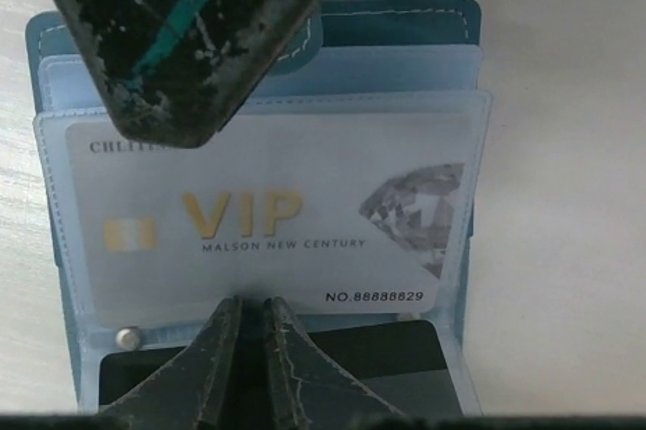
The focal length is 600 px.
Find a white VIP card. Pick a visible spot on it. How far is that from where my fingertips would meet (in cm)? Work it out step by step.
Where the fingertips would meet: pixel (250, 308), depth ≈ 15.0 cm
White VIP card: pixel (311, 210), depth ≈ 13.6 cm
Ahead = object depth - fingertip depth = 13.6 - 15.0 = -1.4 cm
Right of the fingertips ≈ 1.4 cm
Down from the fingertips ≈ -2.3 cm
Straight-line distance = √(ahead² + right² + down²) = √((-1.4)² + 1.4² + (-2.3)²) = 3.0 cm
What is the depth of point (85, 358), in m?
0.150
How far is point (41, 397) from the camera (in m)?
0.156
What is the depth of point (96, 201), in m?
0.128
